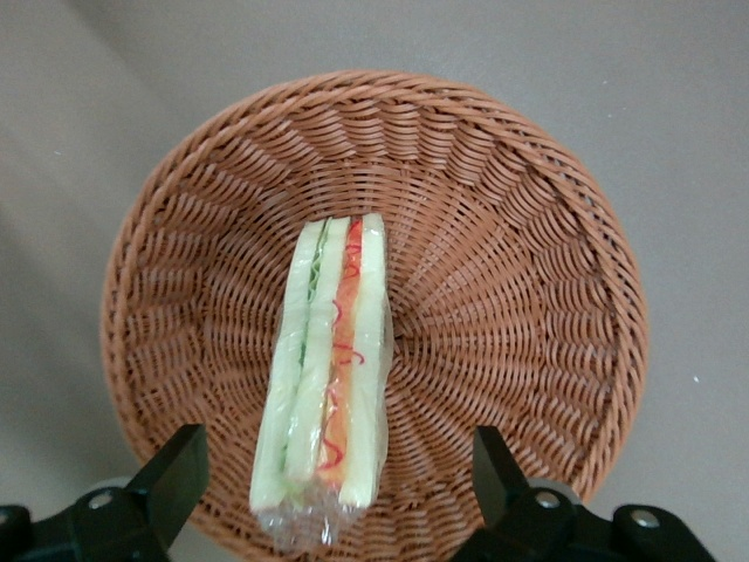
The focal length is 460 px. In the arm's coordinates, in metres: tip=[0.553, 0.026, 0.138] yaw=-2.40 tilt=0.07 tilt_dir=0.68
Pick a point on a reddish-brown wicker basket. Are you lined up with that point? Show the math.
Reddish-brown wicker basket: pixel (503, 305)
Where the gripper would land: (354, 395)
Gap right in the picture ≈ 0.081 m
Gap up in the picture ≈ 0.022 m
Picture right, in the arm's axes = (cos(yaw), sin(yaw)) = (cos(-2.40), sin(-2.40)) = (-0.737, -0.675)
Picture up, in the arm's axes = (-sin(yaw), cos(yaw)) = (0.675, -0.737)
Move = gap right × picture right + gap up × picture up = 0.081 × (-0.737, -0.675) + 0.022 × (0.675, -0.737) = (-0.045, -0.071) m
Goal = tip + move = (0.553, 0.026) + (-0.045, -0.071) = (0.508, -0.045) m
Distance to move = √((-0.045)² + (-0.071)²) = 0.084 m
Lined up (within 0.02 m)? 0.084 ≥ 0.02, so no
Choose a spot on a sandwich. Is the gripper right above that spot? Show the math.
Sandwich: pixel (331, 375)
Where the gripper would land: (354, 395)
Gap right in the picture ≈ -0.011 m
Gap up in the picture ≈ 0.006 m
Picture right, in the arm's axes = (cos(yaw), sin(yaw)) = (cos(-2.40), sin(-2.40)) = (-0.737, -0.675)
Picture up, in the arm's axes = (-sin(yaw), cos(yaw)) = (0.675, -0.737)
Move = gap right × picture right + gap up × picture up = -0.011 × (-0.737, -0.675) + 0.006 × (0.675, -0.737) = (0.012, 0.003) m
Goal = tip + move = (0.553, 0.026) + (0.012, 0.003) = (0.565, 0.029) m
Distance to move = √(0.012² + 0.003²) = 0.012 m
Lined up (within 0.02 m)? 0.012 < 0.02, so yes
